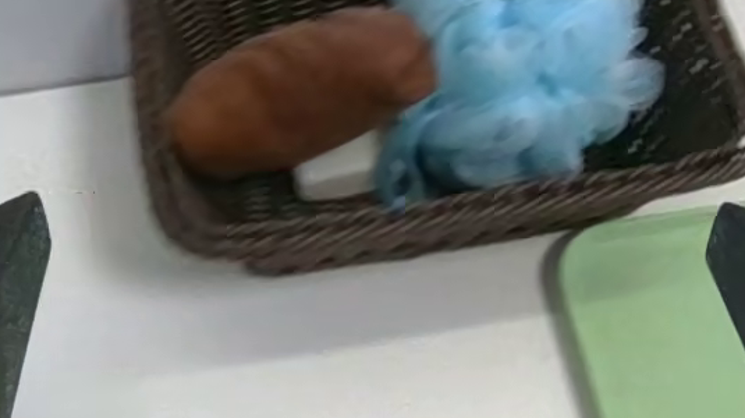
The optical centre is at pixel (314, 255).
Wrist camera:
[request] Please state where the light-blue bath pouf is relative to the camera as three numbers (x, y, z) in m, using axes x right, y down, z forward.
[reply] [0.103, -0.098, 0.442]
